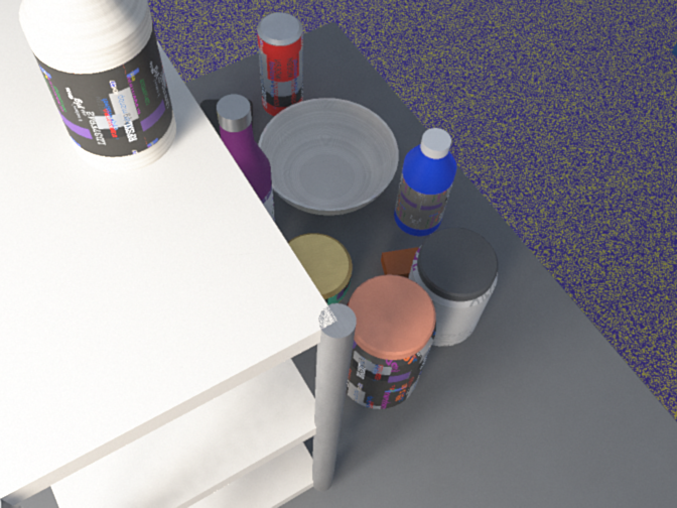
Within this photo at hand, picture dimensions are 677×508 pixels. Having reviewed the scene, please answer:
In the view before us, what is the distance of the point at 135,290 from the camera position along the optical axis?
397mm

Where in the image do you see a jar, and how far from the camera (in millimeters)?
[389, 340], 639 millimeters

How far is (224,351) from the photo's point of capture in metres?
0.382

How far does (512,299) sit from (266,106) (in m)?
0.392

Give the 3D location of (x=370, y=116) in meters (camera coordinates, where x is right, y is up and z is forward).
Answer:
(0.039, 0.168, 0.893)

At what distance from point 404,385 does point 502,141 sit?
4.658 ft

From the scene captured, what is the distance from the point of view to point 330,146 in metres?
0.920

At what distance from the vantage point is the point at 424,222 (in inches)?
33.04

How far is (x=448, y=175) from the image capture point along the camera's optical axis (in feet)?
2.556

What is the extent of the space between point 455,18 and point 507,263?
1.571 meters

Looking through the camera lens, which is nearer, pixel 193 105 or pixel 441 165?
pixel 193 105

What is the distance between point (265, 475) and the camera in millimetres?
703

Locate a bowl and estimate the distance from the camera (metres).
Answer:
(329, 155), 0.915 metres

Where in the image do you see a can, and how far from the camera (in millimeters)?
[280, 61], 856 millimeters

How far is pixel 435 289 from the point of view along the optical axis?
2.296ft

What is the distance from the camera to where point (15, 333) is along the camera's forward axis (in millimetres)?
382

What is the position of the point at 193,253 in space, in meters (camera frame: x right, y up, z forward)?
(-0.081, 0.000, 0.410)

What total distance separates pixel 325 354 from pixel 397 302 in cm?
25.4

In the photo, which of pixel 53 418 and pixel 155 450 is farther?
pixel 155 450
